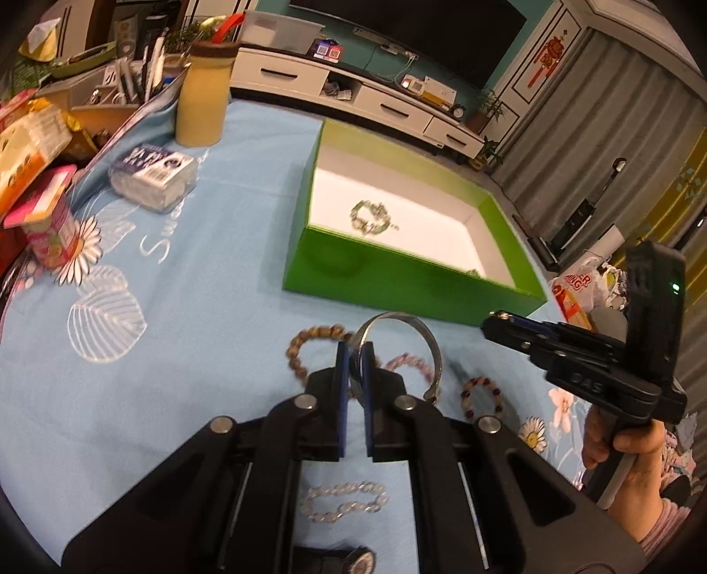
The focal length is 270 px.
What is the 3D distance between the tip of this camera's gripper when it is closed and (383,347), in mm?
94

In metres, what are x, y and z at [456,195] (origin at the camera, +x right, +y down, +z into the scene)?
(0.154, -0.126, 0.373)

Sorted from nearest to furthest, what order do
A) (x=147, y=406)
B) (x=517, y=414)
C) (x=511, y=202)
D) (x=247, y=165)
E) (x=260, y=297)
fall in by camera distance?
(x=147, y=406), (x=260, y=297), (x=517, y=414), (x=247, y=165), (x=511, y=202)

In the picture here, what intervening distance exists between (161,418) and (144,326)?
0.212ft

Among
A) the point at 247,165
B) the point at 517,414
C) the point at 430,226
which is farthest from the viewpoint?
the point at 430,226

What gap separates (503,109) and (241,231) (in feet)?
9.06

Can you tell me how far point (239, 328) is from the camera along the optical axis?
0.18 metres

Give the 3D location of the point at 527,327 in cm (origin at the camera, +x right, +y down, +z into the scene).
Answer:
(12.6, 3.4, 16.5)

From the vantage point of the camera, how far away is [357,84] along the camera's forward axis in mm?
1467

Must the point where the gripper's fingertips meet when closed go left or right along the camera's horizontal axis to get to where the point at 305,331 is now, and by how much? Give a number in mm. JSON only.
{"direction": "left", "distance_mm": 35}

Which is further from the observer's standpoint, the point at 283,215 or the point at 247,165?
the point at 247,165

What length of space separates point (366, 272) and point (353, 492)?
0.16 meters

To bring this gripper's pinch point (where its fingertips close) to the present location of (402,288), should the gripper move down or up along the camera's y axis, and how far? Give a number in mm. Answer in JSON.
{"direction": "up", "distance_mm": 28}

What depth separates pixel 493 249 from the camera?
13.67 inches

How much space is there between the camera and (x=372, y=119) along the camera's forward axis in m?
1.65

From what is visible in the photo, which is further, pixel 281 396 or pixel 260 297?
pixel 260 297

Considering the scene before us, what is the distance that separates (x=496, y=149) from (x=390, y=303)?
2.84 m

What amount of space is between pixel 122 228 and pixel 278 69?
1627 mm

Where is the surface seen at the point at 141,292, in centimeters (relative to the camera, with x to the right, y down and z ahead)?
(-15.7, 0.9, 15.5)

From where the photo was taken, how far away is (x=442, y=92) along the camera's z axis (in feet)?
5.74

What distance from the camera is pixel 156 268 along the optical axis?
17.1 centimetres

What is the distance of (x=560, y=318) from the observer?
1.343 ft

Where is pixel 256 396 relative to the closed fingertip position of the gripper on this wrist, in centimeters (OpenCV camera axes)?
(-6.3, 4.0, 2.5)

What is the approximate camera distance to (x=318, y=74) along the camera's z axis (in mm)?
1311

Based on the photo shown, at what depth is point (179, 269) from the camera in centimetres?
18.1

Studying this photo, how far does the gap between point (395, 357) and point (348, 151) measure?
0.822 ft

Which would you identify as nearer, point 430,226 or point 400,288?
point 400,288
